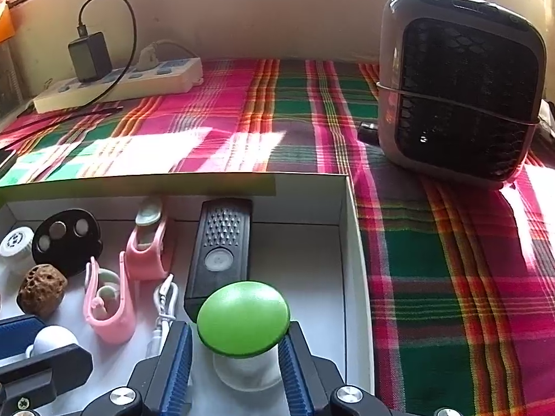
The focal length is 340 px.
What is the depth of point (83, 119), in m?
0.368
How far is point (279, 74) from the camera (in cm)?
39.0
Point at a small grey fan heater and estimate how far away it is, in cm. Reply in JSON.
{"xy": [460, 83], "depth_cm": 15.2}
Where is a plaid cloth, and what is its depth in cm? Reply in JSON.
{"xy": [513, 313], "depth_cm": 13.1}
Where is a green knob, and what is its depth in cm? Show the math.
Location: (244, 318)
Endpoints: (197, 319), (289, 319)
Span in pixels = 289 - 197 = 92 px
Real span ≈ 3.2 cm
Distance from the camera = focal length × real span / span in pixels = 340 × 3.2 / 92 = 11.8 cm
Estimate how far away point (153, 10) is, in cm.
41.3
